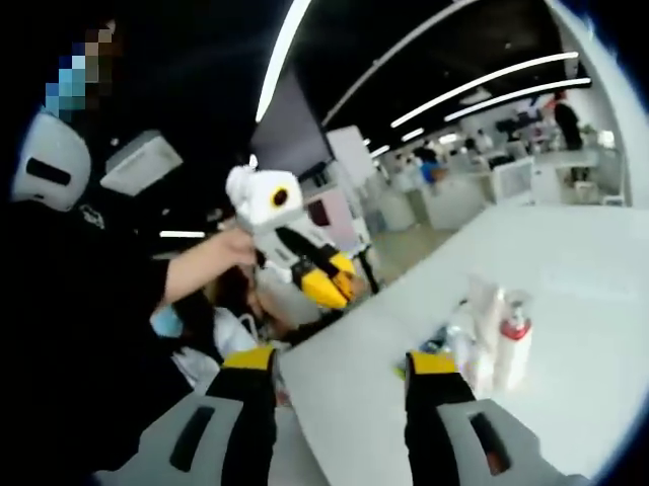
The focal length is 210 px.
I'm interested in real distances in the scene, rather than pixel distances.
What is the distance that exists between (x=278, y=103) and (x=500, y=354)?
2.925ft

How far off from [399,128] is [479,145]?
191.2 cm

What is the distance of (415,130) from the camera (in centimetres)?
411.9

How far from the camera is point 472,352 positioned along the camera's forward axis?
7.92 inches

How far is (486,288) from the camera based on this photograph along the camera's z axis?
21.1 cm

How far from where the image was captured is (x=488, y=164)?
76.95 inches

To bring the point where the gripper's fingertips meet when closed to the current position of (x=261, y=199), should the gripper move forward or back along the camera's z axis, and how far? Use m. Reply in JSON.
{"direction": "forward", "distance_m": 0.092}

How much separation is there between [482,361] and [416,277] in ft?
1.60

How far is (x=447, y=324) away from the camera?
407 millimetres

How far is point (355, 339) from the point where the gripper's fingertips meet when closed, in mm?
416

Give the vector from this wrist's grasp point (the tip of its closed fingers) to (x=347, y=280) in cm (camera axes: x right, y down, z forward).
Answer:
(-0.1, -2.7, 8.8)

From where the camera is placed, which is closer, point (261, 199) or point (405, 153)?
point (261, 199)

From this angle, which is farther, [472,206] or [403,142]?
[403,142]

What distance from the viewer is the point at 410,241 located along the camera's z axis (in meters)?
3.21

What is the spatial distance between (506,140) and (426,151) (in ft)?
6.07

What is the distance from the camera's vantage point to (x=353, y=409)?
0.31 metres

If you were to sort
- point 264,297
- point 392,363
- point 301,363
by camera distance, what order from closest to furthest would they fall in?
point 392,363, point 301,363, point 264,297

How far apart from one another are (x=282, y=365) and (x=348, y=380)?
22.2 centimetres

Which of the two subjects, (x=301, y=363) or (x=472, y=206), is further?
(x=472, y=206)

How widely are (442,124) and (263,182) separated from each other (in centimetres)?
501.4

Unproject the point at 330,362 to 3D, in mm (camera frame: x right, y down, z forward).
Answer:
(-17, 258, 459)

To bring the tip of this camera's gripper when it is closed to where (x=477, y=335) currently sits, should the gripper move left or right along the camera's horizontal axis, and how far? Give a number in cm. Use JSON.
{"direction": "right", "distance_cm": 18.6}

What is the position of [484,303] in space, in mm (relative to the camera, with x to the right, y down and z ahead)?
(182, 62, 218)

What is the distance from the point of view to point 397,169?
4.54 meters

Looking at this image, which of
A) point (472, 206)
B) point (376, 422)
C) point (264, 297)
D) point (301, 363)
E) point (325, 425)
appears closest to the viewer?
point (376, 422)

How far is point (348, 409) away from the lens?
0.31 metres

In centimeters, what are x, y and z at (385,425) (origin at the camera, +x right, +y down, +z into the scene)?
(7.6, 27.3, 25.2)
